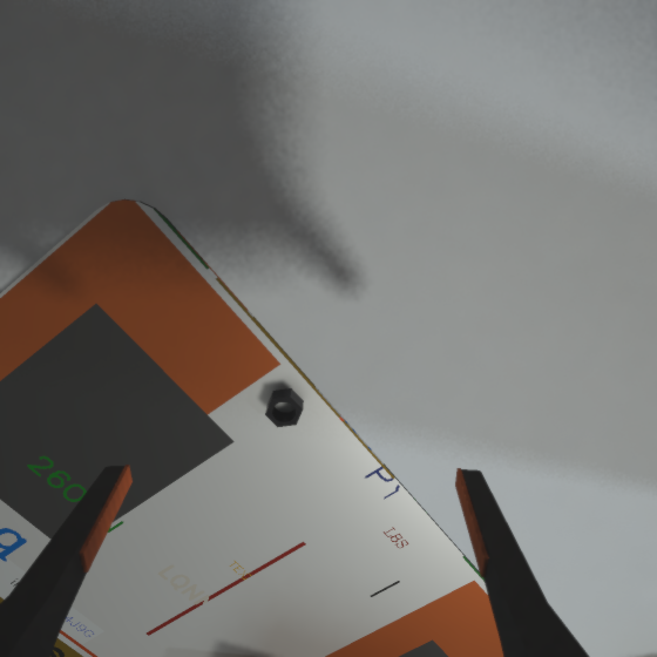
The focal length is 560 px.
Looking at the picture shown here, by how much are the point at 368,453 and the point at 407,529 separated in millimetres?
34

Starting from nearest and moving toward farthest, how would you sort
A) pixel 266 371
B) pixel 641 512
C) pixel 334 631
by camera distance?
pixel 266 371
pixel 641 512
pixel 334 631

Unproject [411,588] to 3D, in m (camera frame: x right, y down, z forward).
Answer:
(0.029, 0.091, 0.198)

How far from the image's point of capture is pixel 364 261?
0.491 feet

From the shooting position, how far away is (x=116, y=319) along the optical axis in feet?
0.510

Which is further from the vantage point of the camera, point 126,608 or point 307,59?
point 126,608

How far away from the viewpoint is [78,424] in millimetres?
170

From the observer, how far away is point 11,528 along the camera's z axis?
187 mm

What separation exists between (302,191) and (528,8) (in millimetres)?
65

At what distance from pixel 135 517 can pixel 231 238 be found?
101mm

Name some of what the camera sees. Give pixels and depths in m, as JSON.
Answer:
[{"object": "nut", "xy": [282, 417], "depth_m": 0.166}]

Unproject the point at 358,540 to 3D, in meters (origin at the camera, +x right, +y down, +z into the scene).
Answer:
(0.010, 0.071, 0.189)

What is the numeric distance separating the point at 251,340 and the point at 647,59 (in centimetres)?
11.9

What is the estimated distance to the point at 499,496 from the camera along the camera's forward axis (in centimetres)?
18.2

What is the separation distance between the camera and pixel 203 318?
0.510ft

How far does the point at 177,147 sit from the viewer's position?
138 mm

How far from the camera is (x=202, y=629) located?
0.677 ft

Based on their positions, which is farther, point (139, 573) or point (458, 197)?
point (139, 573)
